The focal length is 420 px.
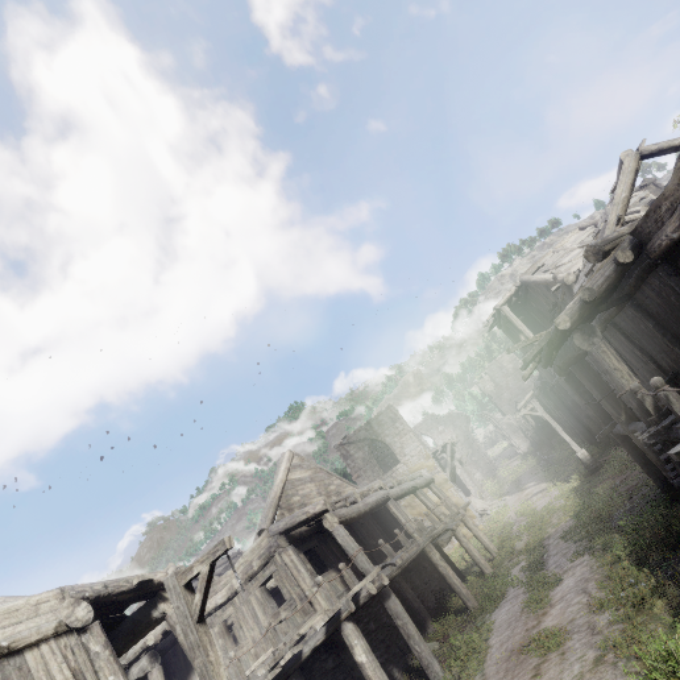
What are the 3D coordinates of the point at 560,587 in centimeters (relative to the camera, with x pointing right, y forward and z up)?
(548, 1066, -614)

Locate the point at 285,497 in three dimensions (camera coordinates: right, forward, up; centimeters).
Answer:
(-219, 1684, -627)

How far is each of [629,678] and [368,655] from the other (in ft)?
19.4

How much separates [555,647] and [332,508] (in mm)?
7336

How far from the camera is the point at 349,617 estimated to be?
10.3 m

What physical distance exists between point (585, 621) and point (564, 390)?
23276 mm

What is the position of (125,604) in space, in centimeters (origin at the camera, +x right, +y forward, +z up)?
(-471, 923, -580)

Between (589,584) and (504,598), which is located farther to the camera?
(504,598)

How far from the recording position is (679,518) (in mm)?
9380

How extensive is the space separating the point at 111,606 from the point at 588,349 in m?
11.5

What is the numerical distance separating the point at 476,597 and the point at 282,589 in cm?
824

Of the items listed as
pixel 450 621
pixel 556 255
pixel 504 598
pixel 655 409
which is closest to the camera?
pixel 655 409

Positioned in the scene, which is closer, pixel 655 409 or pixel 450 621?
pixel 655 409

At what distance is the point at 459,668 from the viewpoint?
10593mm

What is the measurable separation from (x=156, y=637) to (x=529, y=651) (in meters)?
11.6

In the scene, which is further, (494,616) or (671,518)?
(494,616)

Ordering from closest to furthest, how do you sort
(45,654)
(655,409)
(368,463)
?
(45,654)
(655,409)
(368,463)

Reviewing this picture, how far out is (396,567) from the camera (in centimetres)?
1326

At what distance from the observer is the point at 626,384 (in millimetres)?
8575

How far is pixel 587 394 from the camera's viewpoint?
1276cm

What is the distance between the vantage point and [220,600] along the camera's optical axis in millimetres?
14785

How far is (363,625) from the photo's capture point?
13.8m

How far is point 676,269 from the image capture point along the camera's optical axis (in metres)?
8.52
